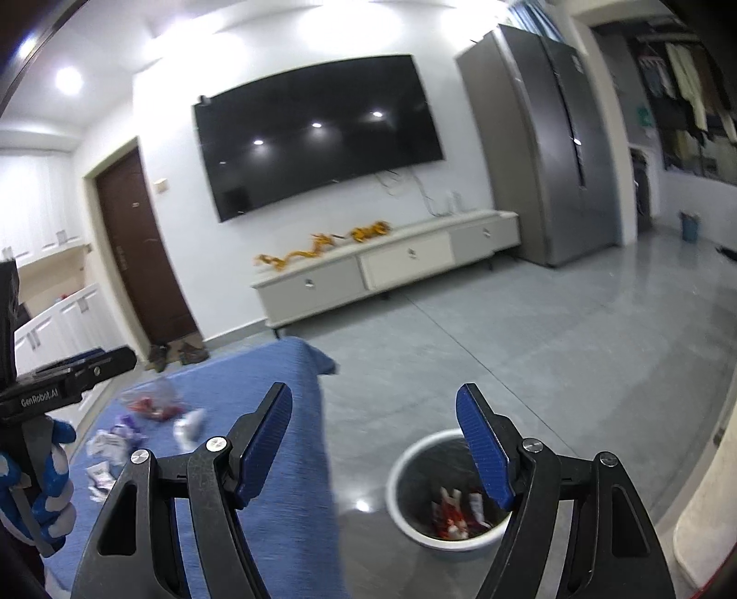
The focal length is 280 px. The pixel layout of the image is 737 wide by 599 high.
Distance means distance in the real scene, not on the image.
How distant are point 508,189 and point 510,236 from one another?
1.149 ft

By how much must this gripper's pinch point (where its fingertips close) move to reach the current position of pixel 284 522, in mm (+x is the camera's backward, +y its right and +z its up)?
(-84, -89, -167)

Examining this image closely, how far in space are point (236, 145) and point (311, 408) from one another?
1698 millimetres

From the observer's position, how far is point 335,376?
4.041 ft

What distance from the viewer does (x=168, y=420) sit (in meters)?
0.400

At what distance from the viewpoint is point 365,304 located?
1.878 meters

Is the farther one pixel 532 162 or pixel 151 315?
pixel 151 315

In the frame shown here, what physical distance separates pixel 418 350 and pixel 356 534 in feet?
2.746

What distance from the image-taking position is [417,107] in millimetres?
1541

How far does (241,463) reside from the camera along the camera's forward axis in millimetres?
70

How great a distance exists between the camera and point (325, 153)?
1.548 metres

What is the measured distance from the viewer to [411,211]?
1874 mm

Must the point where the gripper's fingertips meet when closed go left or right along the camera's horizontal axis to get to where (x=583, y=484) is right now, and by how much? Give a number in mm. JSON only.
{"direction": "right", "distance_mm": 65}

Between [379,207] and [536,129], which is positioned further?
[379,207]

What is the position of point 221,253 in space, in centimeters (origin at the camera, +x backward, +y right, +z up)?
(-166.9, -101.6, 40.7)

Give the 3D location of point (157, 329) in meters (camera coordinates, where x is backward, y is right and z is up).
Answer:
(-2.275, -2.204, -0.151)

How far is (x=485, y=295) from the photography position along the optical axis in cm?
157.4

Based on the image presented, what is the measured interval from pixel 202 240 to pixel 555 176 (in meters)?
2.331

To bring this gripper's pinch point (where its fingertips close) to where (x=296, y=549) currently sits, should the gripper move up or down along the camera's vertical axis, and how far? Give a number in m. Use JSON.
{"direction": "down", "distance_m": 0.181}

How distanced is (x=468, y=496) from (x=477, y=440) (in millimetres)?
554

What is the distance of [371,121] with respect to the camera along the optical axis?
152.7 cm

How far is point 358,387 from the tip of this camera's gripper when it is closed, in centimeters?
103.3

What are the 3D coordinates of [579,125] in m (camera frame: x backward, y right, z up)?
(-1.262, 1.447, 1.330)

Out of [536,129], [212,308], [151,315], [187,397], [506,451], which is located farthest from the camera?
[151,315]

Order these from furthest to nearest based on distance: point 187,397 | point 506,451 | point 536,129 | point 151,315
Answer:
1. point 151,315
2. point 536,129
3. point 187,397
4. point 506,451

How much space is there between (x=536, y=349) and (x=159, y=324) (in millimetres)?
3094
